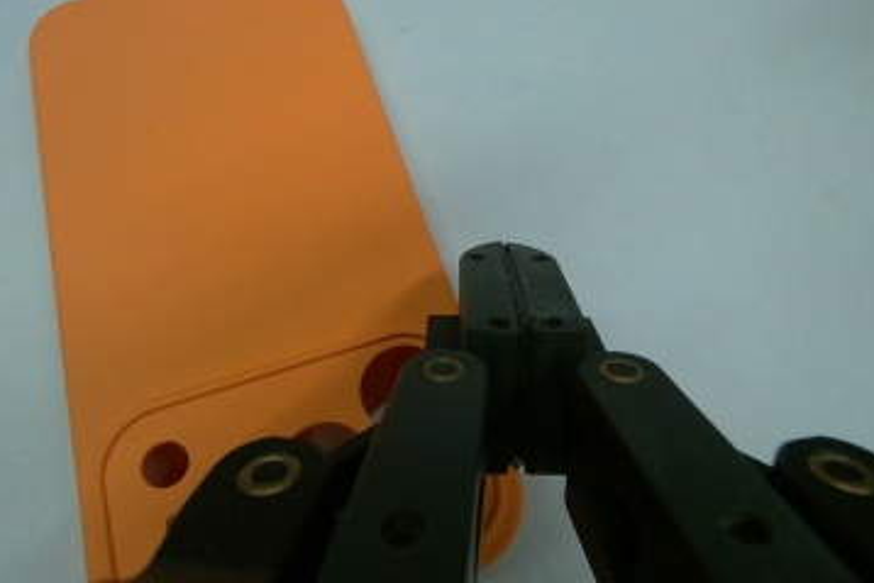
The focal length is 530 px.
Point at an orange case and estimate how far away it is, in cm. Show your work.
Location: (247, 262)
Edge pixels: (56, 294), (432, 250)
Apparent size = sqrt((432 - 56)**2 + (294 - 250)**2) = 379 px
Actual size ~ 7.1 cm
Distance from the camera = focal length * actual size / apparent size = 530 * 7.1 / 379 = 9.9 cm
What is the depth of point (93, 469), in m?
0.085
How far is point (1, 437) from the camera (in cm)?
10.3
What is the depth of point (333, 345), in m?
0.098
